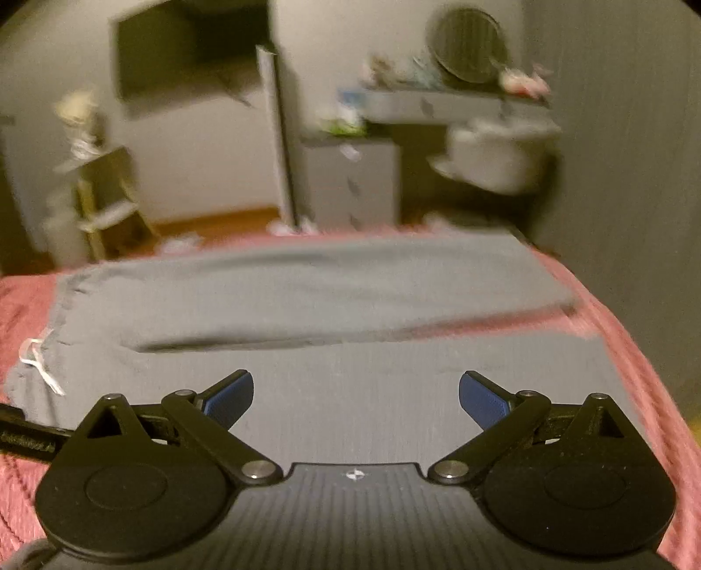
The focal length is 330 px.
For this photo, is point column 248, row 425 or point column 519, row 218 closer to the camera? Point column 248, row 425
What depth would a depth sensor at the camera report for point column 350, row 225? 149.0 cm
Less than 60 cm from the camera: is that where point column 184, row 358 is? Yes
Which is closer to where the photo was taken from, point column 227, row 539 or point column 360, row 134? Point column 227, row 539
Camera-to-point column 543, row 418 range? 7.3 cm
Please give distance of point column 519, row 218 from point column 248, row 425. 175.4 cm
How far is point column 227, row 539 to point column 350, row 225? 150.0 cm
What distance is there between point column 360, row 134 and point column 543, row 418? 148.5 cm
